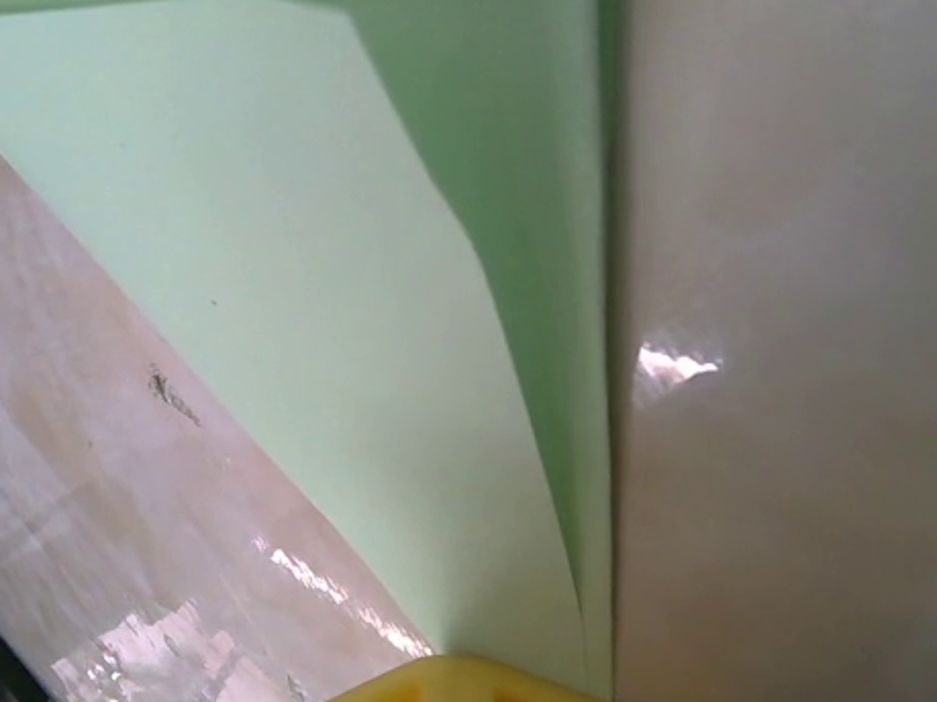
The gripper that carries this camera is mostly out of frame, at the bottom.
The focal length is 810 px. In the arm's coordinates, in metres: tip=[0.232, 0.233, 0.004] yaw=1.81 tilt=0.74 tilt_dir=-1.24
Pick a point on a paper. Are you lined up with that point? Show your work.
Paper: pixel (280, 266)
Going straight down, the gripper lands at: (469, 697)
Gap right in the picture ≈ -0.019 m
Gap up in the picture ≈ 0.050 m
Picture right, in the arm's axes = (cos(yaw), sin(yaw)) = (cos(1.81), sin(1.81)) = (-0.237, 0.972)
Picture up, in the arm's axes = (-sin(yaw), cos(yaw)) = (-0.972, -0.237)
Move = gap right · picture right + gap up · picture up = -0.019 · (-0.237, 0.972) + 0.050 · (-0.972, -0.237) = (-0.044, -0.030) m
New position = tip + move = (0.232, 0.233) + (-0.044, -0.030) = (0.188, 0.203) m
Distance to move = √((-0.044)² + (-0.030)²) = 0.053 m
Lined up (within 0.02 m)? 0.053 ≥ 0.02, so no
